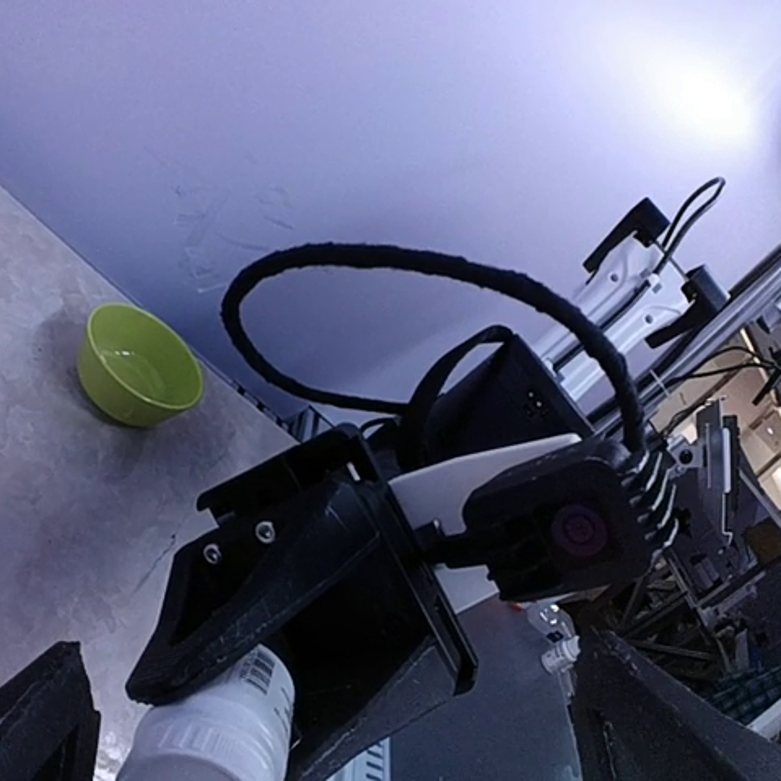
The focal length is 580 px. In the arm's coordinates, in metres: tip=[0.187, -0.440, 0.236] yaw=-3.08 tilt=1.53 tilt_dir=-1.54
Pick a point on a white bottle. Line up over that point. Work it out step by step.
White bottle: at (228, 733)
Spot straight below the gripper: (259, 716)
Error right in the picture ≈ -0.007 m
Error up in the picture ≈ -0.007 m
Picture right, in the arm's axes = (cos(yaw), sin(yaw)) = (cos(-3.08), sin(-3.08)) = (-0.998, -0.062)
Picture up, in the arm's axes = (-sin(yaw), cos(yaw)) = (0.062, -0.998)
Move = error right · picture right + error up · picture up = -0.007 · (-0.998, -0.062) + (-0.007) · (0.062, -0.998) = (0.007, 0.007) m
Goal = tip + move = (0.187, -0.440) + (0.007, 0.007) = (0.194, -0.433) m
Distance to move = √(0.007² + 0.007²) = 0.010 m
Lined up to begin with (within 0.02 m)? 0.010 < 0.02, so yes
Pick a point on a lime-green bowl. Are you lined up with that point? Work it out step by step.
Lime-green bowl: at (140, 365)
Spot straight below the gripper: (259, 716)
Error right in the picture ≈ -0.036 m
Error up in the picture ≈ 0.381 m
Picture right, in the arm's axes = (cos(yaw), sin(yaw)) = (cos(-3.08), sin(-3.08)) = (-0.998, -0.062)
Picture up, in the arm's axes = (-sin(yaw), cos(yaw)) = (0.062, -0.998)
Move = error right · picture right + error up · picture up = -0.036 · (-0.998, -0.062) + 0.381 · (0.062, -0.998) = (0.060, -0.378) m
Goal = tip + move = (0.187, -0.440) + (0.060, -0.378) = (0.247, -0.818) m
Distance to move = √(0.060² + (-0.378)²) = 0.383 m
Lined up (within 0.02 m)? 0.383 ≥ 0.02, so no
